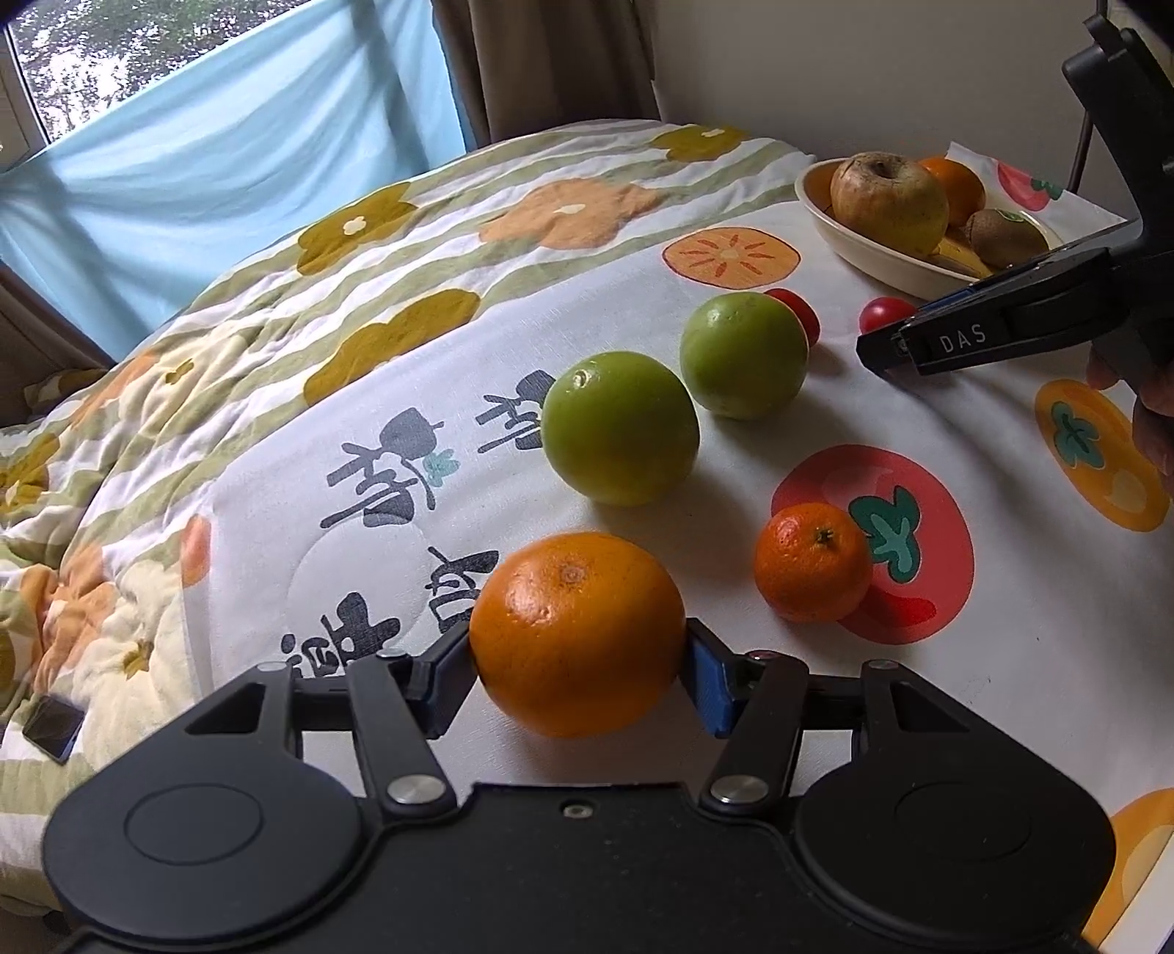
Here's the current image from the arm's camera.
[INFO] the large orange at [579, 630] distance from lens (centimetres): 12.5
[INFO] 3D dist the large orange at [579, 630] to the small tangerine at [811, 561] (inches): 2.9
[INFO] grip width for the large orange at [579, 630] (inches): 2.1
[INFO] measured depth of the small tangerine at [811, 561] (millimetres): 151
